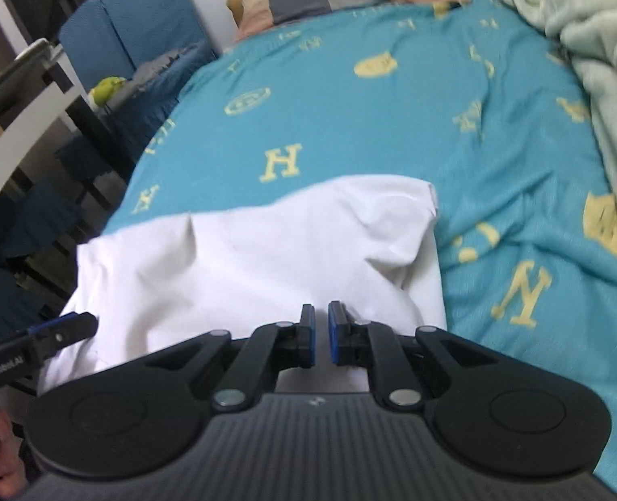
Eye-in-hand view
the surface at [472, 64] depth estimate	33.1 centimetres.
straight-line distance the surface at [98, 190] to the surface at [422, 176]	152.7 centimetres.
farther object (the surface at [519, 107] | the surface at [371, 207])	The surface at [519, 107].
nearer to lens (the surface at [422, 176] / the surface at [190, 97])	The surface at [422, 176].
